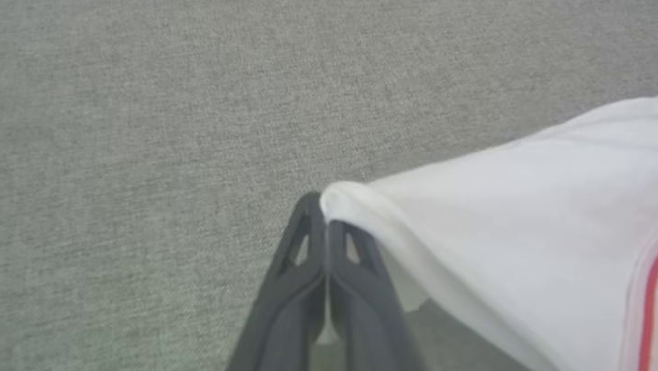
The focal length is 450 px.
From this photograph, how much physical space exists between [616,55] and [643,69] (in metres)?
0.013

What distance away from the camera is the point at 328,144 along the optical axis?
0.159 meters

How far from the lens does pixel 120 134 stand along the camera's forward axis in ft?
0.525

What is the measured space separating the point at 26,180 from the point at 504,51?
0.189 m

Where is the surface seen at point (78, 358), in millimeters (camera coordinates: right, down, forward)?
(-65, 45, 119)

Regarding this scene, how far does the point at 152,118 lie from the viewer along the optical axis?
0.165 m

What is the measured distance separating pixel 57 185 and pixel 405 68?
134mm

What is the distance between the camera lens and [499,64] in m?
0.185

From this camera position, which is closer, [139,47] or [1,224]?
[1,224]

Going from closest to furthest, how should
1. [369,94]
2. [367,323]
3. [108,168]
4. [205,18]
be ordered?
[367,323]
[108,168]
[369,94]
[205,18]

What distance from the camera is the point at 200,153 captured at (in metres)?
0.156

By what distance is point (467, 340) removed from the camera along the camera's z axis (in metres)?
0.124

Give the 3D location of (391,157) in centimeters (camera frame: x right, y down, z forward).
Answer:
(2.2, -1.0, 15.6)

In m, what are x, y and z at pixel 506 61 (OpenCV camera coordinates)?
(0.076, -0.053, 0.186)

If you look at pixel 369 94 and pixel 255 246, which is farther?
pixel 369 94

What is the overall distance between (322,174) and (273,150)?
0.020m

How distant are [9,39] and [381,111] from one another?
163mm

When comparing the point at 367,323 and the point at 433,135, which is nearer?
the point at 367,323

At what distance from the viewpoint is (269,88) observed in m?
0.175

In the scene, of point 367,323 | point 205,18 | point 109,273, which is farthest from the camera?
point 205,18

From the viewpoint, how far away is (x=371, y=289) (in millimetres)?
75

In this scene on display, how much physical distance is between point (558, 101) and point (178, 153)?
145 mm

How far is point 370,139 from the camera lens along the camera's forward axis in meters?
0.161
